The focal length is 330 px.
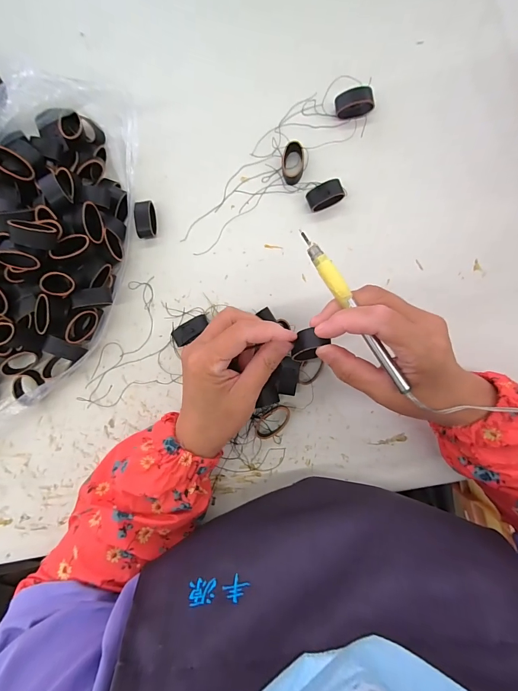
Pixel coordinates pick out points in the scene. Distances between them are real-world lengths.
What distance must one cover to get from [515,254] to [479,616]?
31.8cm

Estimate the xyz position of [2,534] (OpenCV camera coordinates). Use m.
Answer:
(-0.281, 0.206, 0.361)

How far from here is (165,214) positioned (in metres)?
0.377

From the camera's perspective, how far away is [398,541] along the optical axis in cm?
23.0

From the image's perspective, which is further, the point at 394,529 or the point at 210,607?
the point at 394,529

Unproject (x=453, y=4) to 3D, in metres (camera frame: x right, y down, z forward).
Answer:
(0.205, -0.358, 0.347)

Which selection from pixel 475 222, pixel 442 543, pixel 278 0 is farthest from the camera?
pixel 278 0

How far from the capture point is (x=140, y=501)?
0.281 metres

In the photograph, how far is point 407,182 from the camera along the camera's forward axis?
1.149ft

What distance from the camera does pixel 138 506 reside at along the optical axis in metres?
0.281

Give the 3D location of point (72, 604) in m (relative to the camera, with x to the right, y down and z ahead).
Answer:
(-0.145, 0.201, 0.257)

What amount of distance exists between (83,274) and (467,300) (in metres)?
0.399

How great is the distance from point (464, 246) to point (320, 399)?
218mm

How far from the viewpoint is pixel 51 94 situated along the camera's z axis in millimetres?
315

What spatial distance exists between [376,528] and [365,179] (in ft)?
1.093

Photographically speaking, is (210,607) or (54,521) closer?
(210,607)

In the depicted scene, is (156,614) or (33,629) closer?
(156,614)

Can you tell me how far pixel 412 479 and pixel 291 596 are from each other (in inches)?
7.52

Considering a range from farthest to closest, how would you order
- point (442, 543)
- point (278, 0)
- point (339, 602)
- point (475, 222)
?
point (278, 0) → point (475, 222) → point (442, 543) → point (339, 602)

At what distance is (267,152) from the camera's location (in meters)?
0.366

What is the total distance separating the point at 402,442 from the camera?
1.115 ft

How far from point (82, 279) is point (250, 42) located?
1.107 feet

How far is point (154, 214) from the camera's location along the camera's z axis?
14.68 inches
